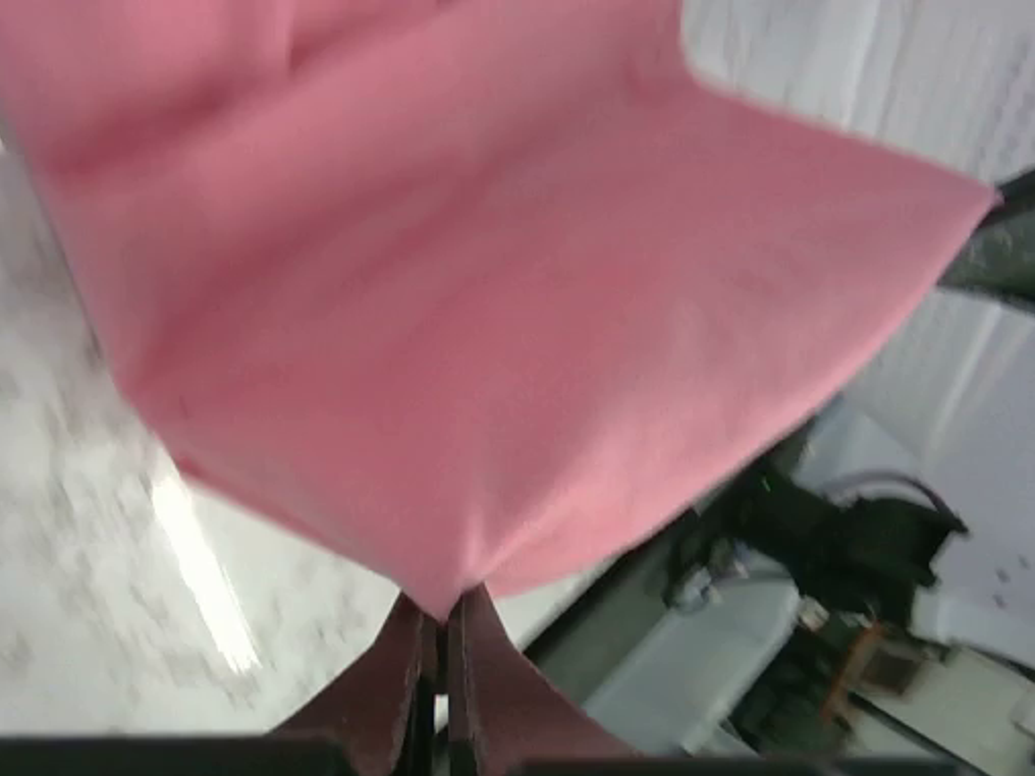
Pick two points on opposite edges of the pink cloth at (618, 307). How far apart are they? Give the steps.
Real size: about 20.0 cm
Edges: (88, 307), (913, 307)
Size in pixels = 913 - 88 = 825 px
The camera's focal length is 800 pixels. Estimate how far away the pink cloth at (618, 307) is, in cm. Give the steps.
Distance = focal length * real size / size in pixels = 800 * 20.0 / 825 = 19.4 cm
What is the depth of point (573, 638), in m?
0.51
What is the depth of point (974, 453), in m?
0.77
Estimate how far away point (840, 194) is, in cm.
21.4
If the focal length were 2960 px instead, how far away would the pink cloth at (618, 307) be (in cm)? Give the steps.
Distance = focal length * real size / size in pixels = 2960 * 20.0 / 825 = 71.8 cm
